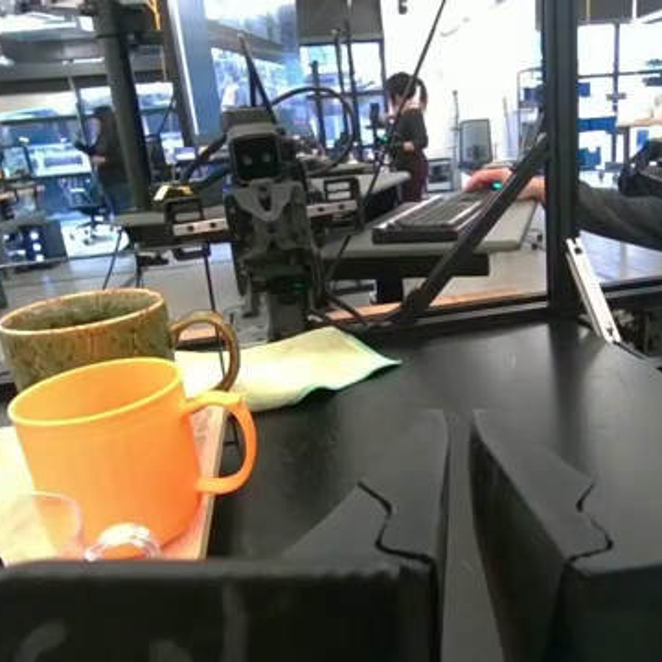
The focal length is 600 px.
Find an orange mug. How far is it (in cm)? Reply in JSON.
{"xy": [138, 486], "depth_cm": 29.6}
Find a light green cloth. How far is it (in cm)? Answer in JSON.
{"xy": [319, 359], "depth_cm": 64.6}
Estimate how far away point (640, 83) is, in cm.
433.6
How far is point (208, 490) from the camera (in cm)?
33.2
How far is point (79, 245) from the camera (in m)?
4.597
